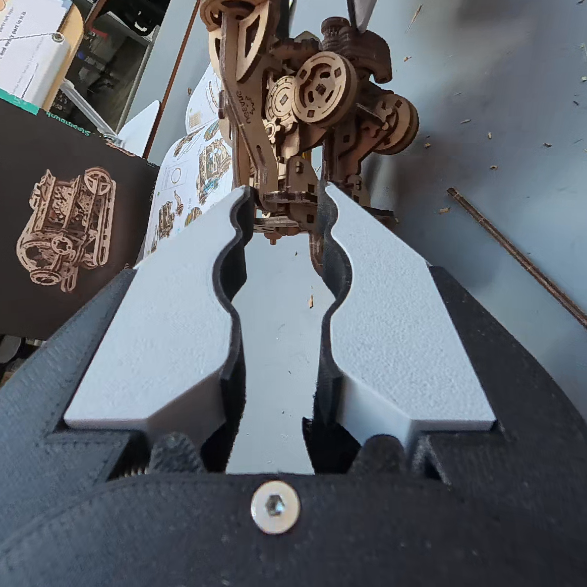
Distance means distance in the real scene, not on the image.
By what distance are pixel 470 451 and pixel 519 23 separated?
0.630 ft

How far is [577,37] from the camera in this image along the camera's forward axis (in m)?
0.148

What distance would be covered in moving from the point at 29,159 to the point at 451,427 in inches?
15.89

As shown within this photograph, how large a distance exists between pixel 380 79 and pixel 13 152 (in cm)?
33.4

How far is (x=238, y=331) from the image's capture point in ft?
0.269

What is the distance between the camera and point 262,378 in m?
0.233

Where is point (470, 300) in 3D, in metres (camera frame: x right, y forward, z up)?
(0.037, 0.088, -0.001)

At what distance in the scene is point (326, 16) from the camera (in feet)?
0.938

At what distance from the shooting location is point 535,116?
154mm

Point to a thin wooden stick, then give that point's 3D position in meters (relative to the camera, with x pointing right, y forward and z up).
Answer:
(553, 290), at (0.083, 0.132, 0.002)

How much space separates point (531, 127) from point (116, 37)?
551.0cm

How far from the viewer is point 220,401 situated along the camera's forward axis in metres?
0.076

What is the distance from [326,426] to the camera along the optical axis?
0.191 metres

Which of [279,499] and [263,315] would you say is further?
[263,315]

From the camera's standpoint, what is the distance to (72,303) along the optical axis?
1.248 feet

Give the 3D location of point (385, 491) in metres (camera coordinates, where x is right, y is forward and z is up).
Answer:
(0.012, 0.057, -0.024)
